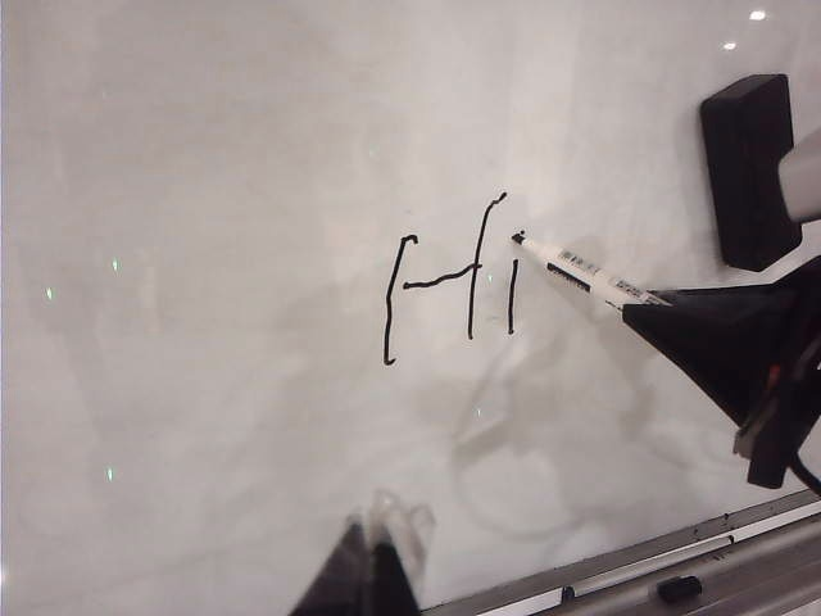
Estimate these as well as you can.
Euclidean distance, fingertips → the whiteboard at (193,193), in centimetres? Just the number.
21.8
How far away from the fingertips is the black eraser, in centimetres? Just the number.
37.9
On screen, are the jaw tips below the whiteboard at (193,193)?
yes
